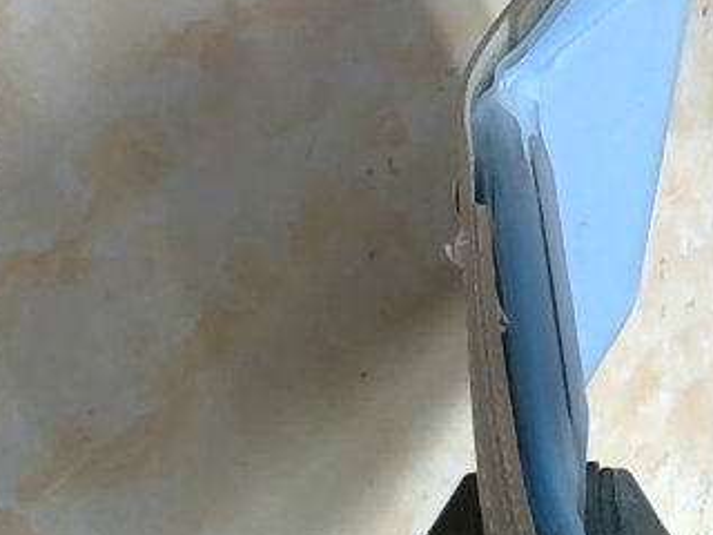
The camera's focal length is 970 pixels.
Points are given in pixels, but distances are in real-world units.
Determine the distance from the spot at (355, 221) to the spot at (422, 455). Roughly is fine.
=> Somewhere around 57 millimeters.
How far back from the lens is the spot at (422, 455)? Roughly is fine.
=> 222 millimeters, roughly.
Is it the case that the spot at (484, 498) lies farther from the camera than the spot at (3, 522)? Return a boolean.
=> False
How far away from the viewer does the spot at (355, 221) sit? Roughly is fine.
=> 205 millimeters, roughly.
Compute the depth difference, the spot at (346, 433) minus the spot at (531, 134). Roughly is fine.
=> Around 76 millimeters, I think.
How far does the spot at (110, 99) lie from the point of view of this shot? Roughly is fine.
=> About 170 millimeters from the camera.
